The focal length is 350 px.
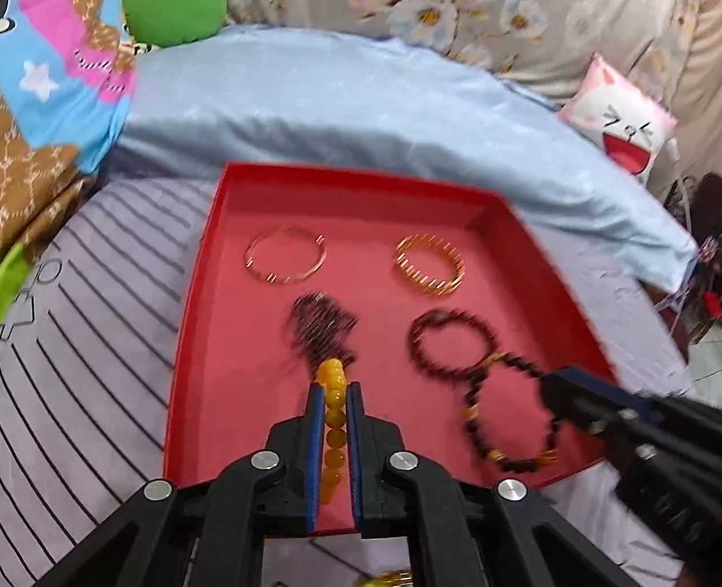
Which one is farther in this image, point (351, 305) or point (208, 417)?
point (351, 305)

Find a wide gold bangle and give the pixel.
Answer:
(429, 272)

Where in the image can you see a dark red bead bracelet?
(453, 345)

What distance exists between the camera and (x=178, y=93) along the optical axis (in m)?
0.356

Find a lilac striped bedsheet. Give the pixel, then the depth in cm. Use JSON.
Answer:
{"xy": [65, 387], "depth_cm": 14.0}

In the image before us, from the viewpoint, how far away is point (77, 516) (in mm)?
99

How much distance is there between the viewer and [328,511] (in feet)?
0.460

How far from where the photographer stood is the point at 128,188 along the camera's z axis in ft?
0.878

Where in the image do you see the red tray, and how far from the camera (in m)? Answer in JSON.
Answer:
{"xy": [196, 330], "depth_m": 0.158}

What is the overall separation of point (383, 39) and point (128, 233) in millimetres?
1054

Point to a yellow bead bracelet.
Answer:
[333, 416]

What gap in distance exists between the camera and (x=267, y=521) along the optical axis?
0.063m

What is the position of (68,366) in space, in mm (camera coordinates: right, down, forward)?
(-170, 42, 148)

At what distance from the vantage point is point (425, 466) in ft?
0.243

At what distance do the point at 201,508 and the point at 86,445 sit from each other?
123 millimetres

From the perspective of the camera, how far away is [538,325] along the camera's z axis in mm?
245

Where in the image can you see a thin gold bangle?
[284, 259]

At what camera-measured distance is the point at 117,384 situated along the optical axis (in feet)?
0.504

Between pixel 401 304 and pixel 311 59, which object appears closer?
pixel 401 304

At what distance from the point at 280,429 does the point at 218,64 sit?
2.087 ft

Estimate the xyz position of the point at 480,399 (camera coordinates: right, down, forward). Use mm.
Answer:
(74, 64, 199)

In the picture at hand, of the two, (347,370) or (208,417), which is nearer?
(208,417)

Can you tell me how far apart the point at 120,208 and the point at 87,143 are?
10.7 centimetres
